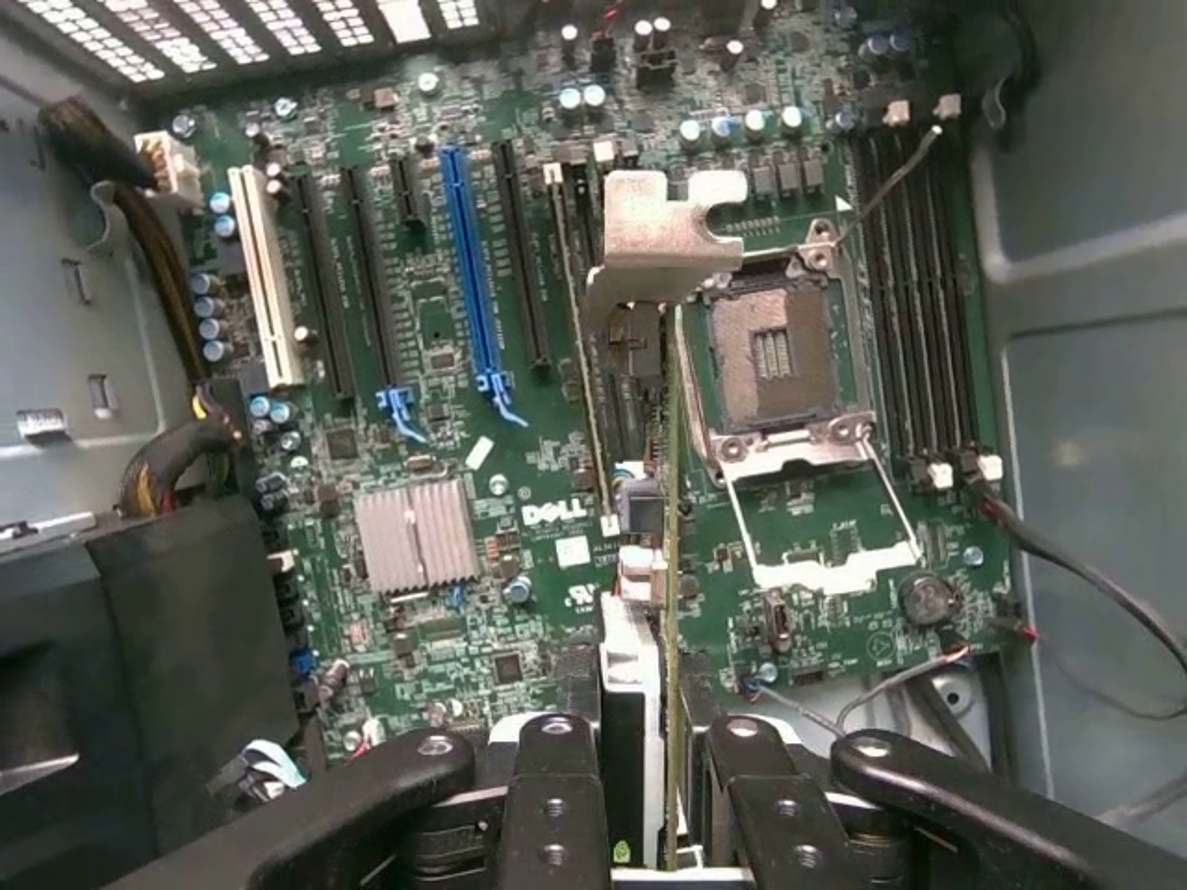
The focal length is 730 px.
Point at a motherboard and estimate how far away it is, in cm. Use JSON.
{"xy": [397, 245], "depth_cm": 29.7}
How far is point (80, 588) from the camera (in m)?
0.186
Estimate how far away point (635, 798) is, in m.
0.126
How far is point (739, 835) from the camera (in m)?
0.081
